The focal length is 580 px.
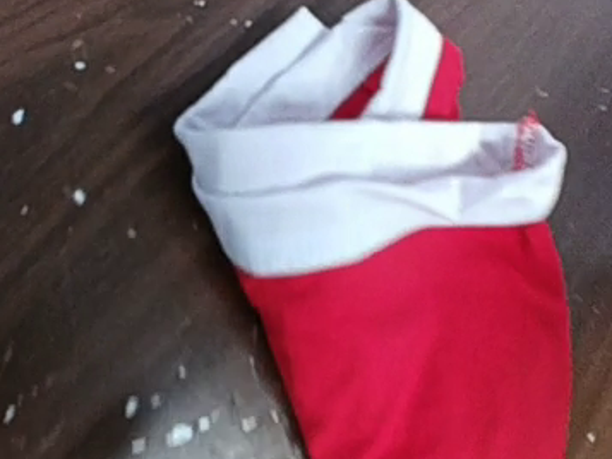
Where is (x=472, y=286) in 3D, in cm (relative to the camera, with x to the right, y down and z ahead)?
(5.1, 1.7, 17.1)

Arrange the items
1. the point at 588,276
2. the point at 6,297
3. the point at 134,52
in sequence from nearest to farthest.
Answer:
the point at 6,297 < the point at 134,52 < the point at 588,276

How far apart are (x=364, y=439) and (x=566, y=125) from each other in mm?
178

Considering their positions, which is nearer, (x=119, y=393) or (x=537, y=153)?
(x=119, y=393)

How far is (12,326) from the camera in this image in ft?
0.400

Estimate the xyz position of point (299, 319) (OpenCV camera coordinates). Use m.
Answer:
(-0.002, 0.022, 0.143)

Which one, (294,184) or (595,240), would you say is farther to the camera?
(595,240)

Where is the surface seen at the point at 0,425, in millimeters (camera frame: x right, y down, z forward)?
(-72, 46, 117)

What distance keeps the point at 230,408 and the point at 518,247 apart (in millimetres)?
103

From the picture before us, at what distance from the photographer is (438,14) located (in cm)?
21.0

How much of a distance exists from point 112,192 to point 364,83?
0.265 feet

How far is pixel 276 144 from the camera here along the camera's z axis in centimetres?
13.0

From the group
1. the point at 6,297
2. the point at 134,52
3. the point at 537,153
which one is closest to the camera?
the point at 6,297

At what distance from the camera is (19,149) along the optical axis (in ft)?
0.420

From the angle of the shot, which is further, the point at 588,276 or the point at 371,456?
the point at 588,276

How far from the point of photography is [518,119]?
227mm

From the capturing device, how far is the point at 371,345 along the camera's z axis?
0.492 feet

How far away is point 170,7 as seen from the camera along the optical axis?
0.154 meters

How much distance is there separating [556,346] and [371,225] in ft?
0.304

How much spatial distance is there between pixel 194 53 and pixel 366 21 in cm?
5.3

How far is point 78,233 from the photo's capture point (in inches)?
5.25

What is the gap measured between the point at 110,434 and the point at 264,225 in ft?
0.212

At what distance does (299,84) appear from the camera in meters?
0.160
